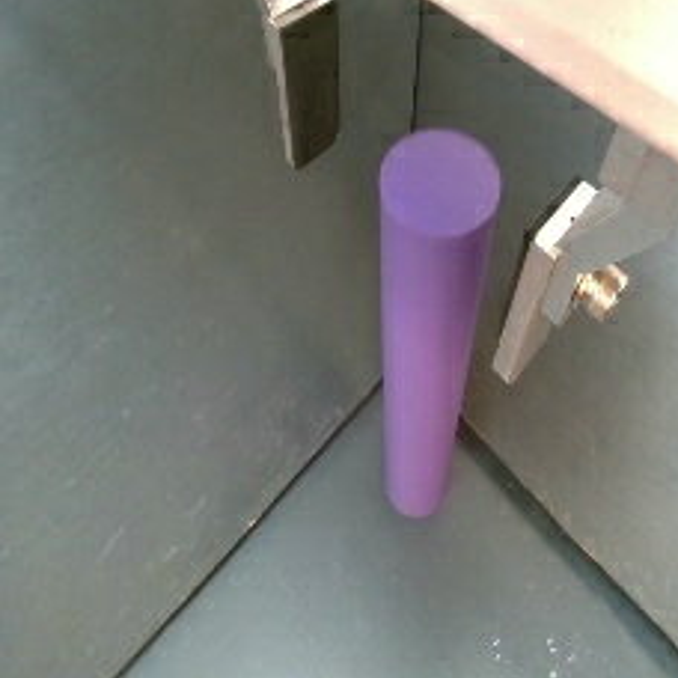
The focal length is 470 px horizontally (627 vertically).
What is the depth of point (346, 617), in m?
0.21
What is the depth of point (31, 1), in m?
0.18
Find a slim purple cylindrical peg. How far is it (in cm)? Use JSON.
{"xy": [441, 191], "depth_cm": 12.1}
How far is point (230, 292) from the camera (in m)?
0.22
